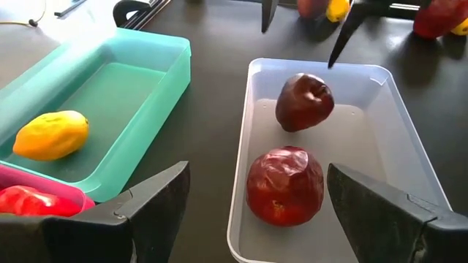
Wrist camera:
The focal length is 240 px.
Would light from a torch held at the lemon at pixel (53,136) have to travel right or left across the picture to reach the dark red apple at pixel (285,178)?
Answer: Right.
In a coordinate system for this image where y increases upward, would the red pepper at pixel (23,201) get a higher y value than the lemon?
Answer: No.
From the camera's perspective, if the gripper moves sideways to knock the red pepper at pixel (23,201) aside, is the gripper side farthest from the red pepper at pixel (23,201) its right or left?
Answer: Right.
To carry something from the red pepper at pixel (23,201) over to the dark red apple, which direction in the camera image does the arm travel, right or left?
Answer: Right.
